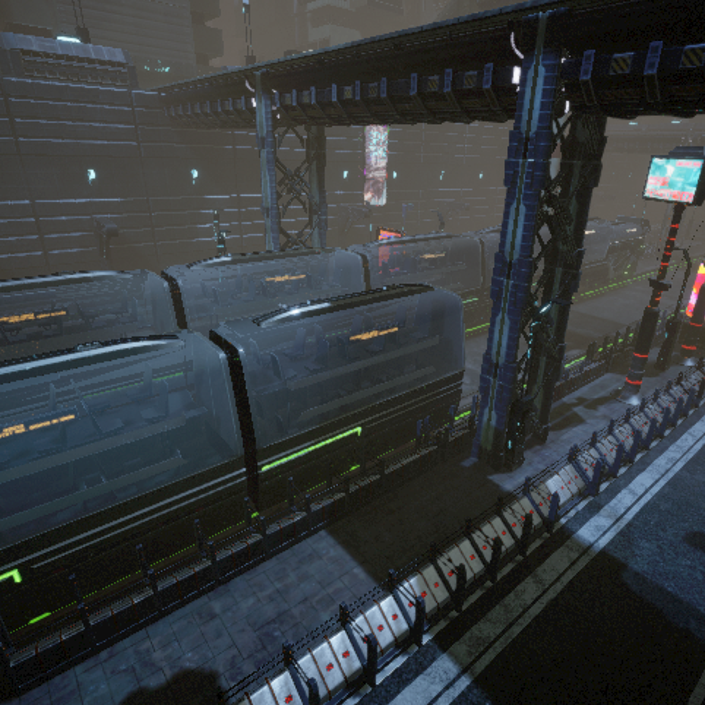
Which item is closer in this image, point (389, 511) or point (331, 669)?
point (331, 669)

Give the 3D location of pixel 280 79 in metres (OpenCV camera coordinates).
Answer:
(-2.72, -10.60, 18.58)

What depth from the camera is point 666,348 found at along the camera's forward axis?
20.6 metres

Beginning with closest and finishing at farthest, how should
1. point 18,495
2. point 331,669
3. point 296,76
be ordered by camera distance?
point 331,669, point 18,495, point 296,76

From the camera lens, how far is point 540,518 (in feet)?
39.3

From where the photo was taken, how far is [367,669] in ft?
27.9

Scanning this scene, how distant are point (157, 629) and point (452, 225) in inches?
1795

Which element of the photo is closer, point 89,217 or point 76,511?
point 76,511

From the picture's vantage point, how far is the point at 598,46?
9381 mm

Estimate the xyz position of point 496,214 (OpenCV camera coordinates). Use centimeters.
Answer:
(1656, -1574, 5209)

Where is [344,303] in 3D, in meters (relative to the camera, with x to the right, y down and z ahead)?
(-0.18, -1.42, 13.65)

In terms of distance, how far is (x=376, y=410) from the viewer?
1436 centimetres

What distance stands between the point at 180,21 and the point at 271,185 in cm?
2720

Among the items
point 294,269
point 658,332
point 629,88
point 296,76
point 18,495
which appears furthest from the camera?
point 658,332

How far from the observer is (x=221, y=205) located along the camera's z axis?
33.9m

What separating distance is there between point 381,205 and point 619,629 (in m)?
36.3

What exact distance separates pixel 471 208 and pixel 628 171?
119 feet

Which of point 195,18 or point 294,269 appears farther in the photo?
point 195,18

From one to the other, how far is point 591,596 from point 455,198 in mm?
43502

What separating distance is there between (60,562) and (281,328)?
44.1ft

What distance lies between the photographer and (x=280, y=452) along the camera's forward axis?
12612mm

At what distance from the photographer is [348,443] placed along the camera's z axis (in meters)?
14.1

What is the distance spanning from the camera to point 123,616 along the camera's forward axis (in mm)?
9633
